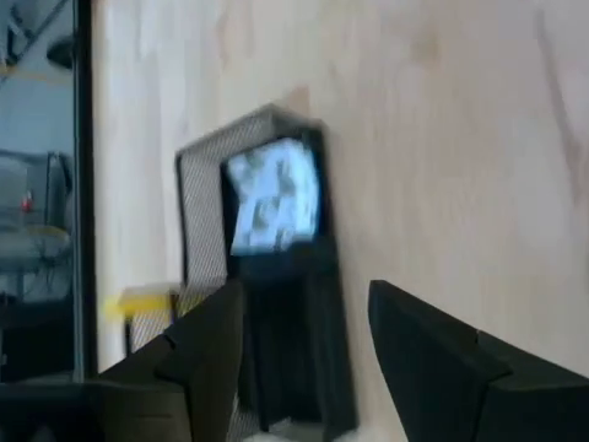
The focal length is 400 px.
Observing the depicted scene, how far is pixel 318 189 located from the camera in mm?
276

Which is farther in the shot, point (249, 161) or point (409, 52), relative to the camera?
point (249, 161)

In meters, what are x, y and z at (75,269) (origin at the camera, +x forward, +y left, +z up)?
(0.482, 0.278, -0.061)

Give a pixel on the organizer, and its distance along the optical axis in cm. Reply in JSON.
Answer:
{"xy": [265, 276], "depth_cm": 24.9}

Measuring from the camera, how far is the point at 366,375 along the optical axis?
25.0 centimetres

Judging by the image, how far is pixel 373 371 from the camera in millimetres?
247

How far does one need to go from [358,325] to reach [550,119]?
0.500ft

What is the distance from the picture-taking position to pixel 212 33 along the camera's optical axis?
369 mm

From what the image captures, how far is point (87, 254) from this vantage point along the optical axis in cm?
48.3

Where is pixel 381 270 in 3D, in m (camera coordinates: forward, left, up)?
(0.249, -0.053, -0.031)

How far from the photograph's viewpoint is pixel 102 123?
50.1 cm

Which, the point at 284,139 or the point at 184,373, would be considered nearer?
the point at 184,373

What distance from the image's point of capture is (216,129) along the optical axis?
35.6cm

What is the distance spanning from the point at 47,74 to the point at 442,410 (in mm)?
3644

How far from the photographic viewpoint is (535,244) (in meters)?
0.200

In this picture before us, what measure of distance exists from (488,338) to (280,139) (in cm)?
23.1

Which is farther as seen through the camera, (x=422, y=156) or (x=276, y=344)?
(x=276, y=344)

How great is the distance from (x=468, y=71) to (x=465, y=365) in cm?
20.4
